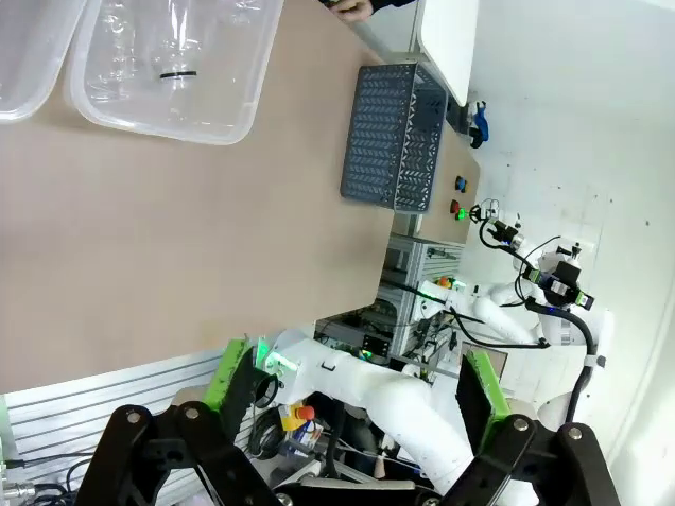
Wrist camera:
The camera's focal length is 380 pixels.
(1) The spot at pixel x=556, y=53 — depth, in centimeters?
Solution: About 215.6 cm.
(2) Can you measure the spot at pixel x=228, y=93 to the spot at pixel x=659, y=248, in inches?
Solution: About 127.7 in.
